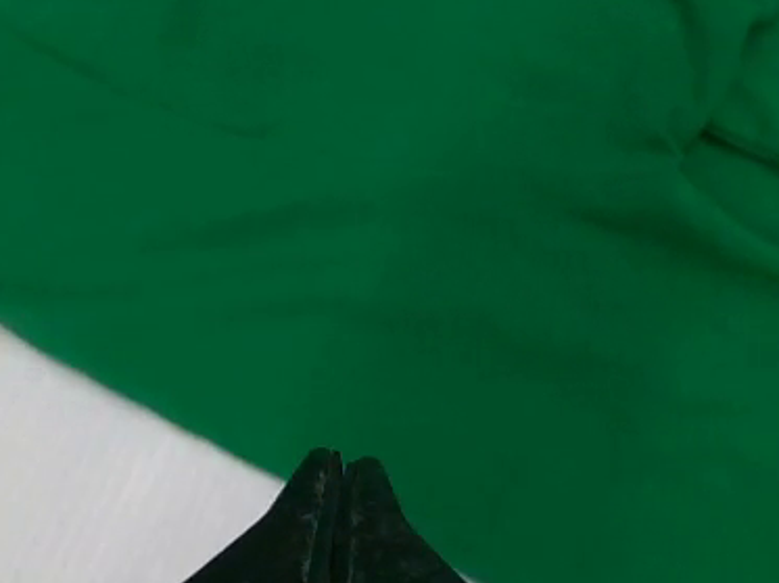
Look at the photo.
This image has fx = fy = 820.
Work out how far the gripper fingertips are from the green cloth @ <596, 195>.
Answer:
103 mm
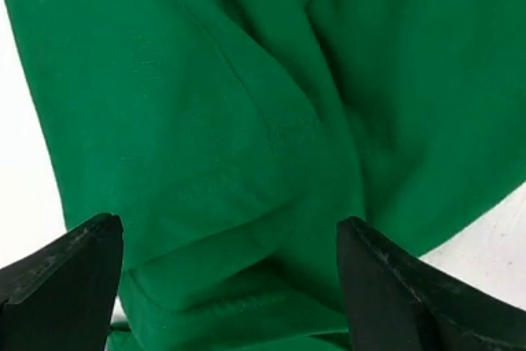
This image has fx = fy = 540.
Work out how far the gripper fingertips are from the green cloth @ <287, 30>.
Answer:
66 mm
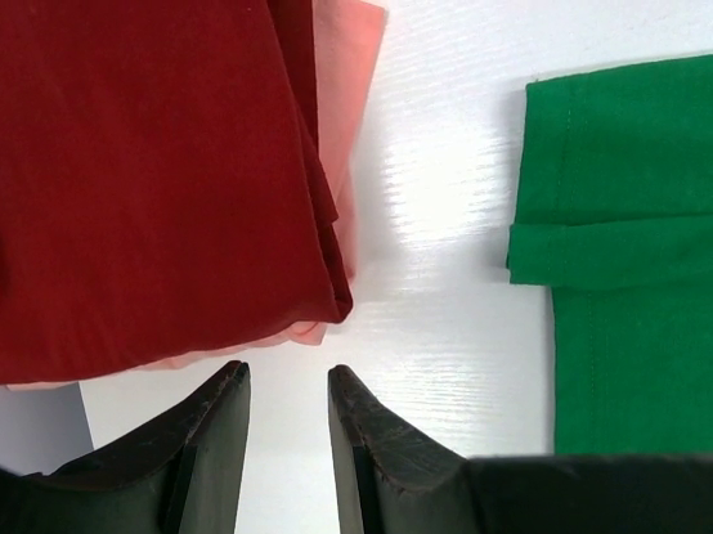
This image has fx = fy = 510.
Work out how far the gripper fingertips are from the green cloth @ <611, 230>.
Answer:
141 mm
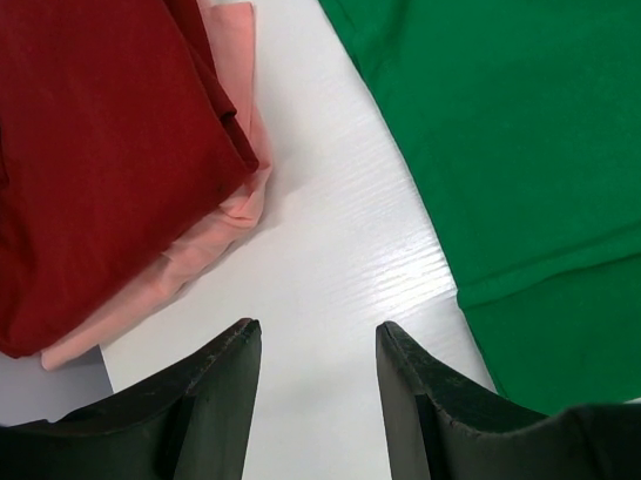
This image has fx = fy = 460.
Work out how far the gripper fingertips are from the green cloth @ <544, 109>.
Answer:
168 mm
